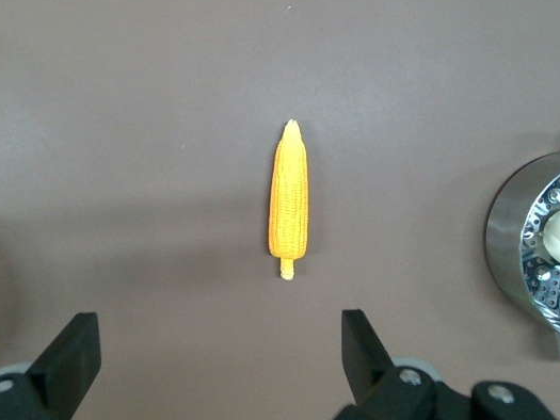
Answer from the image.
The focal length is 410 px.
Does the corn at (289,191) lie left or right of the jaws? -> Right.
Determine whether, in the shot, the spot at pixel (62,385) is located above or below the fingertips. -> Below.
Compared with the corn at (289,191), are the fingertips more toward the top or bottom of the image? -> Bottom.
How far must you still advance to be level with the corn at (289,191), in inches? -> Around 14.1 in.
